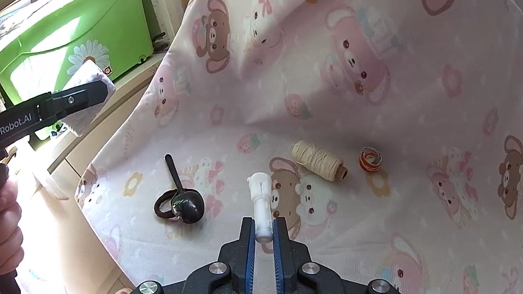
Along the image's vertical axis, the pink bear-print cloth @ (348, 38) is displaced from the small white tube in this direction: up.
With respect to the small white tube, the pink bear-print cloth @ (348, 38) is positioned to the right in the frame.
the on-screen vertical direction for getting the pink bear-print cloth @ (348, 38) to the spool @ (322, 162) is down
